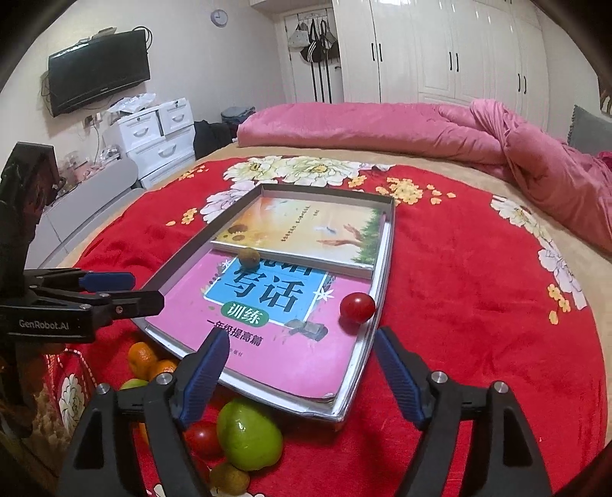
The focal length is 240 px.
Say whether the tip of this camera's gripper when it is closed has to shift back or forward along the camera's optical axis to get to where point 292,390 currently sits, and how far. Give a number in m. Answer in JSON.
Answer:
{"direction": "forward", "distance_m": 0.027}

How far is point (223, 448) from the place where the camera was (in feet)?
0.369

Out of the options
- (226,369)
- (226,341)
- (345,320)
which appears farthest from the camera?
(345,320)

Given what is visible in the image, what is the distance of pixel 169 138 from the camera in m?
1.172

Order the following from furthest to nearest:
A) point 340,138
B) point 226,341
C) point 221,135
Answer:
point 221,135 > point 340,138 > point 226,341

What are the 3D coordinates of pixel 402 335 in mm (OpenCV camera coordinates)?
(84, 58, 181)

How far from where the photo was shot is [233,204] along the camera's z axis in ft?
1.100

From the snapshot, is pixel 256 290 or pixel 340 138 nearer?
pixel 256 290

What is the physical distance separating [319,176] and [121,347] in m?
0.431

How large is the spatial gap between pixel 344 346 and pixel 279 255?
0.125 m

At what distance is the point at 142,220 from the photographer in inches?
15.23

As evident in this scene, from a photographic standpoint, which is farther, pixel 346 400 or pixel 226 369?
pixel 226 369

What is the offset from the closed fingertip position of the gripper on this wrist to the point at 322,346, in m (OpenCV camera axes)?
(0.014, 0.028, 0.055)

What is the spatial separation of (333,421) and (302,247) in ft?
0.632

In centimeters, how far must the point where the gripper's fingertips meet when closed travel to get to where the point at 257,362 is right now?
7.2

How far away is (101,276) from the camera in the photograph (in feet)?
0.514

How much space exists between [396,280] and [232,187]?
0.359 m

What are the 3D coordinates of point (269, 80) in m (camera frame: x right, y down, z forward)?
(-0.448, -2.437, 2.313)

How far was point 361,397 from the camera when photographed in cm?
14.8

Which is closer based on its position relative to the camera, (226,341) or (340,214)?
(226,341)

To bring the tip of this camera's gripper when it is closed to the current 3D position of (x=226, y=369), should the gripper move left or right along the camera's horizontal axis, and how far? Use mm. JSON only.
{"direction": "left", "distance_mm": 64}

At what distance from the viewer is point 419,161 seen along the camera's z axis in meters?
0.538

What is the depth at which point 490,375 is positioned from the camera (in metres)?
0.139

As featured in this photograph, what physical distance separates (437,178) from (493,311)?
31.0cm

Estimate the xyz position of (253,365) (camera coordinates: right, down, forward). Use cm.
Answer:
(-4.0, 7.8, 17.4)

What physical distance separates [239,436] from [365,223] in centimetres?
27.7

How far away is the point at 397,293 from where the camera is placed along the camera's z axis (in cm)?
21.5
